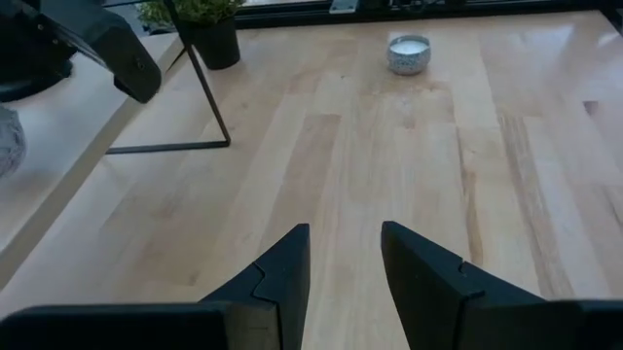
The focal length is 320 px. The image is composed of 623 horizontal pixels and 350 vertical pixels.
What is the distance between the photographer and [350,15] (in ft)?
1.97

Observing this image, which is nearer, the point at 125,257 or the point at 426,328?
the point at 426,328

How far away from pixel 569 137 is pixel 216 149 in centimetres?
40.9

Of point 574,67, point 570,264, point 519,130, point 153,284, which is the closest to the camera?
point 570,264

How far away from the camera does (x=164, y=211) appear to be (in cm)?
34.9

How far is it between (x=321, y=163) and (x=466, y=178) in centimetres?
15.4

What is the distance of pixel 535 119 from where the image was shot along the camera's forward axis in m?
0.36

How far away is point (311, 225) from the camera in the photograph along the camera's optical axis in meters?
0.31

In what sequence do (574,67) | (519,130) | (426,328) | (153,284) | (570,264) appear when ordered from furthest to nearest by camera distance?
(574,67), (519,130), (153,284), (570,264), (426,328)

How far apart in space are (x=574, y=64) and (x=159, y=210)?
563 millimetres

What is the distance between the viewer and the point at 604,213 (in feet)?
0.90

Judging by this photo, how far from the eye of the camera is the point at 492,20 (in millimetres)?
537

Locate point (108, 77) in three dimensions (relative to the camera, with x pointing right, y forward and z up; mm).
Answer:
(-169, 257, 84)

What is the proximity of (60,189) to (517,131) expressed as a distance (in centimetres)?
41.8

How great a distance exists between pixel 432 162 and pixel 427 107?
101 millimetres

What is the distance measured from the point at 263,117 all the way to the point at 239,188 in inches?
5.10

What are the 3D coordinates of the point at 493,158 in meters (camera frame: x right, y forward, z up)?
(0.191, 0.333, 0.021)

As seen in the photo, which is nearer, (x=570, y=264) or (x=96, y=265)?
(x=570, y=264)

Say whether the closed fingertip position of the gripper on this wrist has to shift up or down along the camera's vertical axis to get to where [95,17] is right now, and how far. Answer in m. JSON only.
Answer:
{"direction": "up", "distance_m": 0.092}

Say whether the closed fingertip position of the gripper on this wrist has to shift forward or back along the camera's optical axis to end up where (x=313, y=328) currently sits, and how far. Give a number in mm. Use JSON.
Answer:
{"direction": "forward", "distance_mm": 135}

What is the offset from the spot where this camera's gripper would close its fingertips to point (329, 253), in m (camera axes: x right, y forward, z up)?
(0.004, 0.177, -0.049)

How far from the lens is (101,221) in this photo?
352 mm

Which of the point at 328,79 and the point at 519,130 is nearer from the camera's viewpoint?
the point at 519,130

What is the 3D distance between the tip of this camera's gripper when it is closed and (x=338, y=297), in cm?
16.9

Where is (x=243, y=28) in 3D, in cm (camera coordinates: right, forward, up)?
(-14.7, 66.0, 31.6)

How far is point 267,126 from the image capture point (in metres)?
0.42

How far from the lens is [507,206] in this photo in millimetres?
292
